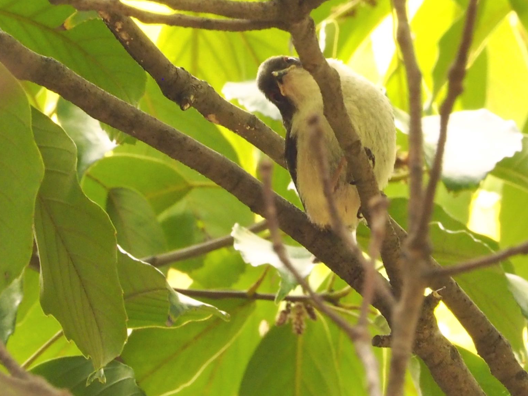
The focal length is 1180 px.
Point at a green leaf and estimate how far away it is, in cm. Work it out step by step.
Position in the image: (75, 254)
Edge pixels: (40, 112), (103, 365)
Size in the image = √((103 − 40)² + (365 − 112)²) = 261 px
Real size ≈ 10.8 cm
Distance = focal length × real size / size in the image = 1180 × 10.8 / 261 = 48.8 cm
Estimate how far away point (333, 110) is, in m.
0.451
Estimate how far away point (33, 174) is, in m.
0.449
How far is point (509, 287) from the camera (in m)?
0.558
